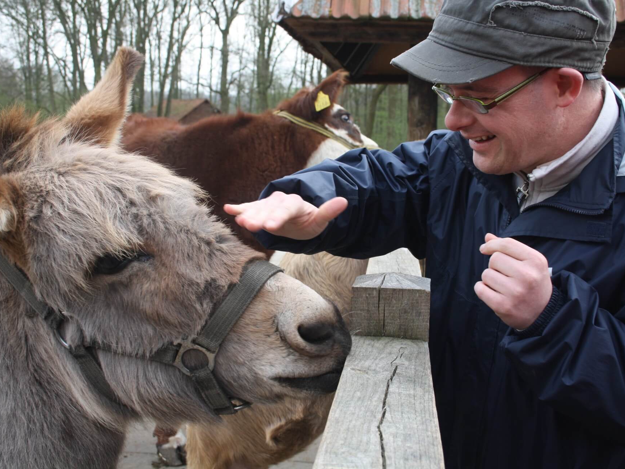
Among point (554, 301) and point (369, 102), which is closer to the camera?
point (554, 301)

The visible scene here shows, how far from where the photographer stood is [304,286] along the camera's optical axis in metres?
1.79

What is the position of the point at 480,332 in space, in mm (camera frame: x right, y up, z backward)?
(570, -330, -1765)

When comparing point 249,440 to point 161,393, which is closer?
point 161,393

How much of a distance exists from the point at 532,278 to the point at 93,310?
1.35m

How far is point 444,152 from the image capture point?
6.62 ft

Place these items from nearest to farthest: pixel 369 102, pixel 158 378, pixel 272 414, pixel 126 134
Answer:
pixel 158 378 → pixel 272 414 → pixel 126 134 → pixel 369 102

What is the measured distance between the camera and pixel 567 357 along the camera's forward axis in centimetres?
131

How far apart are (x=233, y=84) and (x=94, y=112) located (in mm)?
22058

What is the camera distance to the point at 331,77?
531cm

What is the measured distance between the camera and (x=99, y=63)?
57.2ft

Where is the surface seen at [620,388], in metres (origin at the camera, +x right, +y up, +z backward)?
(0.76, -0.38, -1.28)

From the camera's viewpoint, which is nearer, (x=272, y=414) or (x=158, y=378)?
(x=158, y=378)

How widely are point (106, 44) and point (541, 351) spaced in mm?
19575

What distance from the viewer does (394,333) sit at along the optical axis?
1712 mm

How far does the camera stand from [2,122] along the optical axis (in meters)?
1.88

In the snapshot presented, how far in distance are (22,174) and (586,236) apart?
1.80m

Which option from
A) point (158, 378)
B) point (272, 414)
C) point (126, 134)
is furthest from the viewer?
point (126, 134)

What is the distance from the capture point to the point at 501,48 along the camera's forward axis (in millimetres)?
1471

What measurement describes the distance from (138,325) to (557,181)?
1.42 meters

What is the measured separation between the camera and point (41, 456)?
1.72m

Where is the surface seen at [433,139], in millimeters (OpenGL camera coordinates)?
(498, 389, -2140)

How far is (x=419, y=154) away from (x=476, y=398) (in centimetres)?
95
